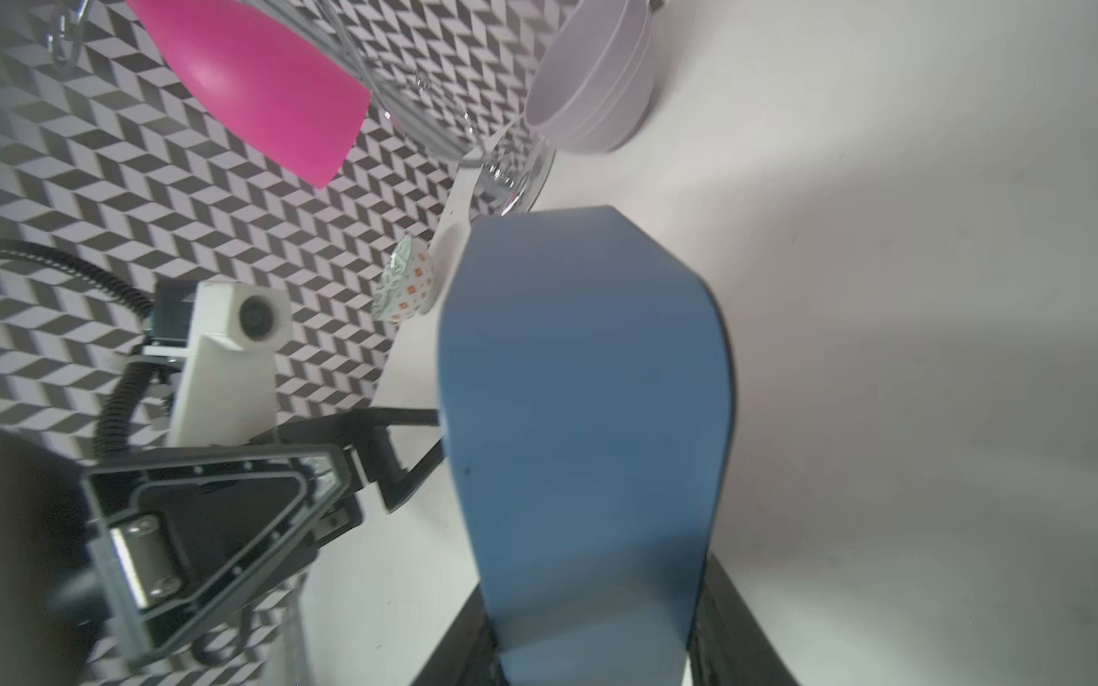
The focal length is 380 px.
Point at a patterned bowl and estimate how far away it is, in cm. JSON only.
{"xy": [402, 294], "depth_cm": 47.2}
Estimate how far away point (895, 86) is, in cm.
16.9
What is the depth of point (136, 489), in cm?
13.6
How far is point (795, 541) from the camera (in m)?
0.139
